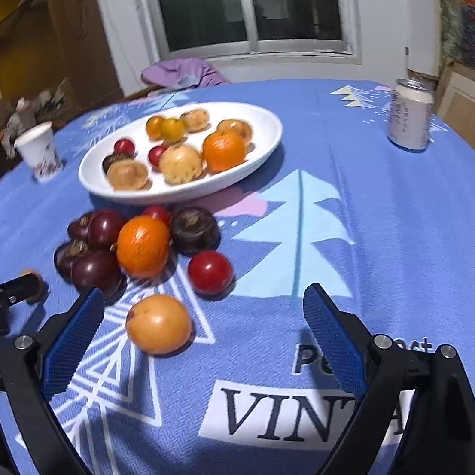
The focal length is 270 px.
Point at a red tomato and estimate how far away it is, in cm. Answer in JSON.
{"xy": [211, 273], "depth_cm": 16.5}
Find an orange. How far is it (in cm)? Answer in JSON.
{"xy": [144, 236], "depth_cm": 17.9}
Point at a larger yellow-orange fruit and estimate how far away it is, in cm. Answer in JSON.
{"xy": [159, 323], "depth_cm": 13.7}
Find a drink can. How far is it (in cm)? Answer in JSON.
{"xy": [412, 102], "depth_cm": 23.4}
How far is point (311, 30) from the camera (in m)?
1.116
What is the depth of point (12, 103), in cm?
147.2
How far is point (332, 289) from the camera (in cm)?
15.8
